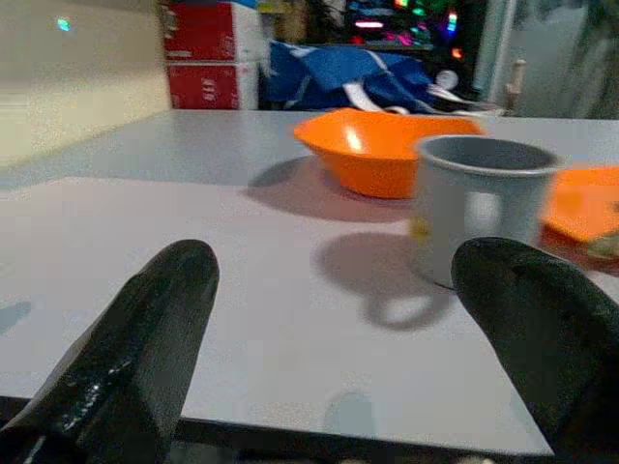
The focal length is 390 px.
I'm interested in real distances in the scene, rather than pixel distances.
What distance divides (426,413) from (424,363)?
1.12 inches

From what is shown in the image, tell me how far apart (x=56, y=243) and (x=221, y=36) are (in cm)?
63.8

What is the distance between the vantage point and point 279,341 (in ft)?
0.68

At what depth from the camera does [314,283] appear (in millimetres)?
254

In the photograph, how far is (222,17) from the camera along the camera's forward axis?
2.572 feet

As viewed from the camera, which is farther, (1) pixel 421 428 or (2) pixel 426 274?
(2) pixel 426 274

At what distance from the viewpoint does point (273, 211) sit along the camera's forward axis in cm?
35.9

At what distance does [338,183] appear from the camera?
1.381 ft

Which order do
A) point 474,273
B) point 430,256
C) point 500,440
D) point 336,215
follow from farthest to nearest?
point 336,215, point 430,256, point 500,440, point 474,273

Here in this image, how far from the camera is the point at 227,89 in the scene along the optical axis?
831 mm

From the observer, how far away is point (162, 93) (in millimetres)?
823

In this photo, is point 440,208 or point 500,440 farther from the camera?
point 440,208

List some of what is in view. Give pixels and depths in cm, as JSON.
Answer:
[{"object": "gray cup", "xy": [478, 208], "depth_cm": 21.2}]

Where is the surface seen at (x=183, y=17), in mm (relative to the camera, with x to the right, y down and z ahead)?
(-260, -431, 794)

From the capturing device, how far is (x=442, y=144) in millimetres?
274

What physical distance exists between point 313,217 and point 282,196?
2.25 inches

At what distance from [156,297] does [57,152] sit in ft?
1.96

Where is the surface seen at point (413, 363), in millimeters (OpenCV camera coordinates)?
(51, 67, 192)
